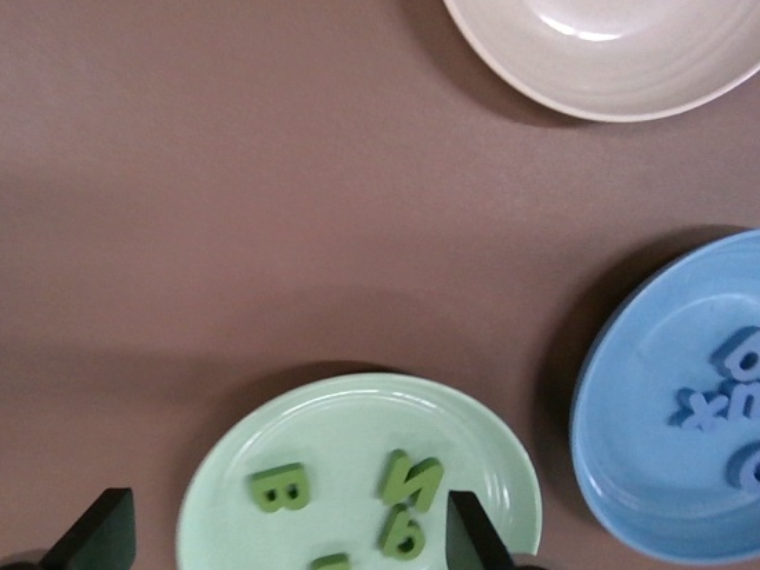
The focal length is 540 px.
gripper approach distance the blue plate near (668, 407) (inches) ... 5.8
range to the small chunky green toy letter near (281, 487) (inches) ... 11.5
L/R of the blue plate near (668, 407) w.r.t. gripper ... right
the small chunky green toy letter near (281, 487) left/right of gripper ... left
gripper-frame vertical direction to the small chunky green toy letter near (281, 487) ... down
